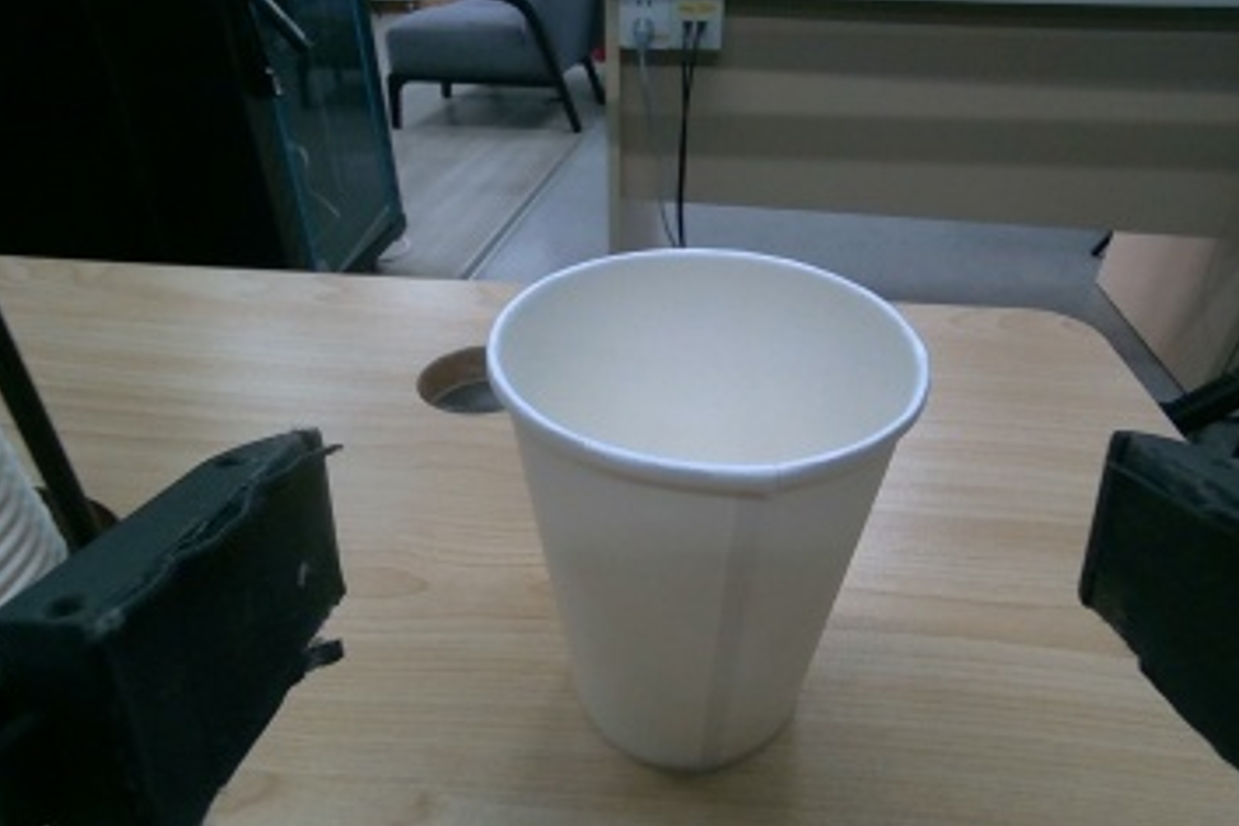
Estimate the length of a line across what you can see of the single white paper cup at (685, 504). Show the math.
Actual size ≈ 6.1 cm
Opposite edges: (544, 544), (894, 445)
Size in the image = √((894 - 544)² + (544 - 445)²) = 364 px
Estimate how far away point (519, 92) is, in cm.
368.0
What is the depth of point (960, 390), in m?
0.286
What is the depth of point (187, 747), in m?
0.061
